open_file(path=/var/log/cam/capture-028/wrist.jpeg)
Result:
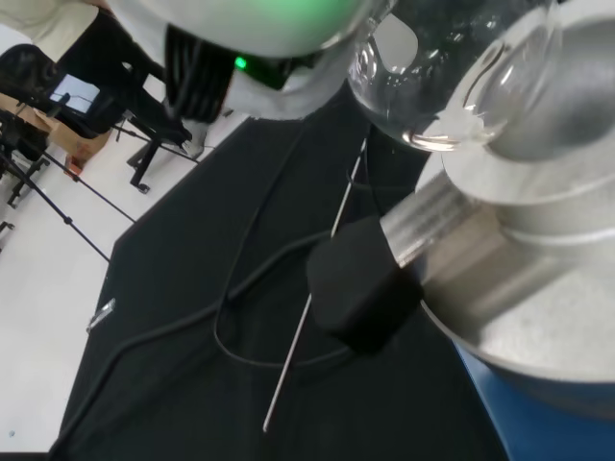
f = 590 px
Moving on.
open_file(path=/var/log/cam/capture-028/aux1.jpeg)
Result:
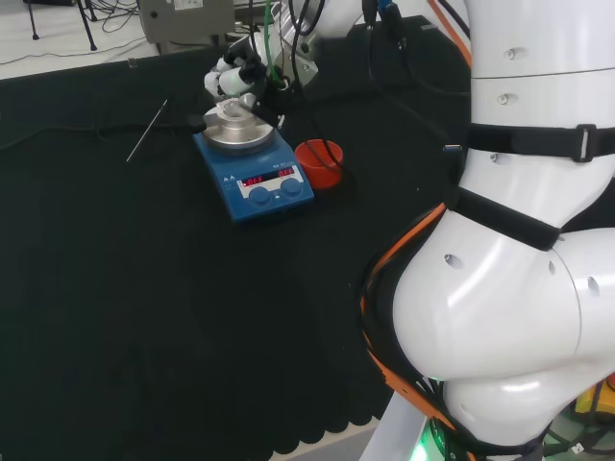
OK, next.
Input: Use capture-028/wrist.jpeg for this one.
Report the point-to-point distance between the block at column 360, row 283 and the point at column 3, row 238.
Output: 5.0 metres.
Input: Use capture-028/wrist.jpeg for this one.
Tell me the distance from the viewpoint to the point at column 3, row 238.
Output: 4.6 metres.
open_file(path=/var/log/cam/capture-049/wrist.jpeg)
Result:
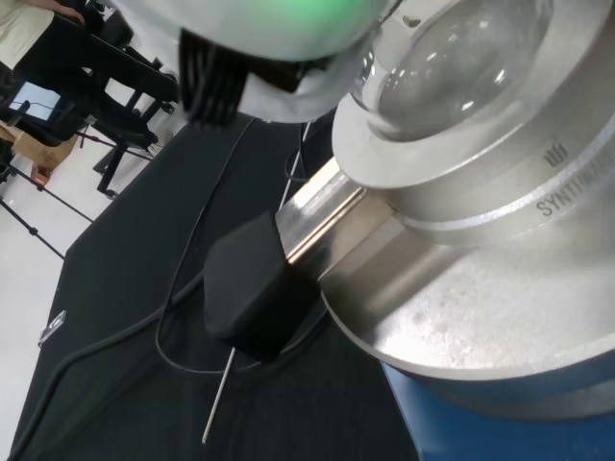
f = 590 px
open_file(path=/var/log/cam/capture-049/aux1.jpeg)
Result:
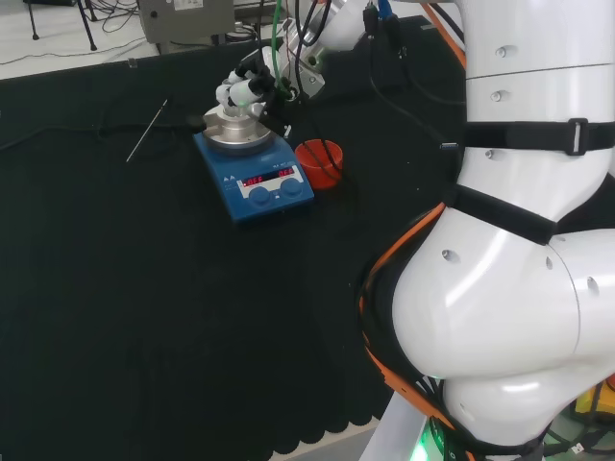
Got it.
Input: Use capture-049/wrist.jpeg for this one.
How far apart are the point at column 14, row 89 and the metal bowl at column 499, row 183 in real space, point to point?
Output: 3.5 metres.
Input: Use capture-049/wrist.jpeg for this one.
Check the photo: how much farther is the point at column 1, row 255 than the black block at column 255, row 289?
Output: 3.9 metres.
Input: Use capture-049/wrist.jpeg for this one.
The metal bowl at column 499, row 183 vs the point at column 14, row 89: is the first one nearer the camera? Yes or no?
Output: Yes.
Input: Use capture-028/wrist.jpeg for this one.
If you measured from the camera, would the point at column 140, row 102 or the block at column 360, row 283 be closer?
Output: The block at column 360, row 283.
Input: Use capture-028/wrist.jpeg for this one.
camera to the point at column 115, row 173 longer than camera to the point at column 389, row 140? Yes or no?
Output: Yes.
